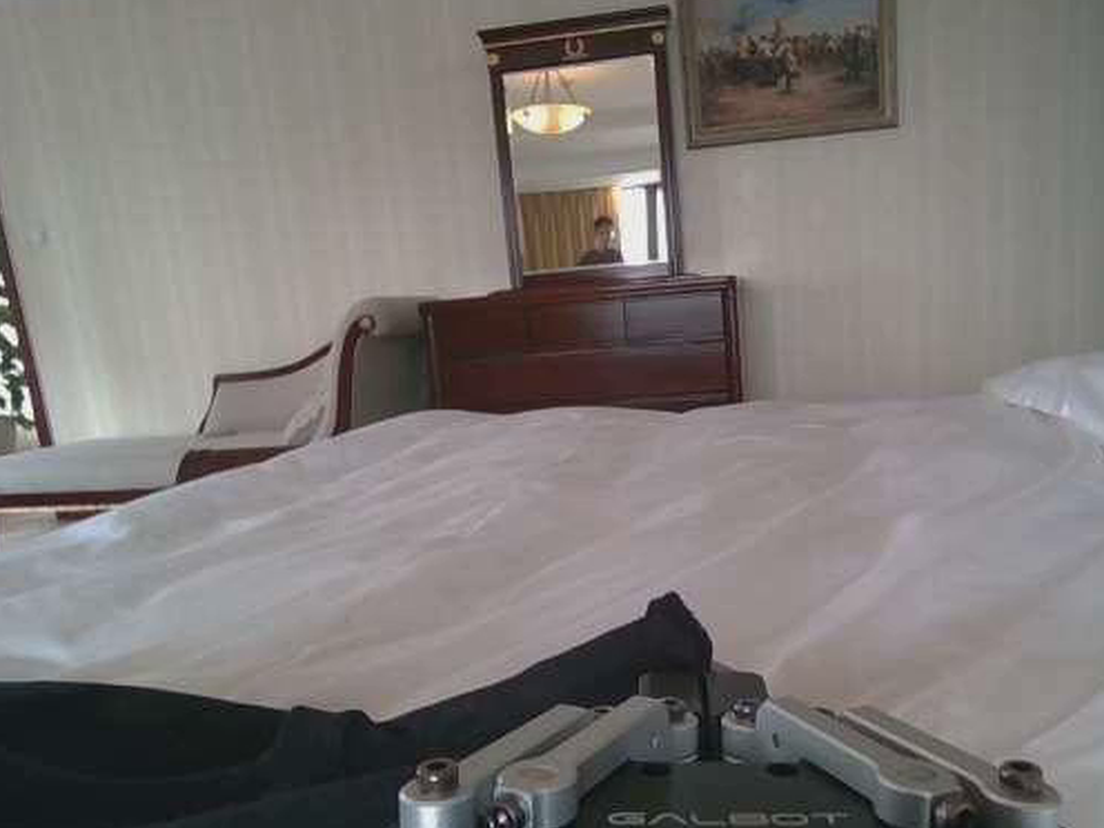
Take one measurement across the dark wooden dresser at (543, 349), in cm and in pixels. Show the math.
Actual size: about 115.1 cm
Edges: (428, 355), (737, 341)
Size in pixels = sqrt((737 - 428)^2 + (355 - 341)^2) = 309 px
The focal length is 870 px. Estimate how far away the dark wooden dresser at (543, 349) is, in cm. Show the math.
Distance from the camera = focal length * actual size / size in pixels = 870 * 115.1 / 309 = 324.1 cm
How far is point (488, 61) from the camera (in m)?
3.402
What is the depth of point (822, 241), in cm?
343.3
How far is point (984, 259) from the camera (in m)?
3.358
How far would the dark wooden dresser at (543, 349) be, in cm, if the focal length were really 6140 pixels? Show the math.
Distance from the camera = focal length * actual size / size in pixels = 6140 * 115.1 / 309 = 2287.1 cm
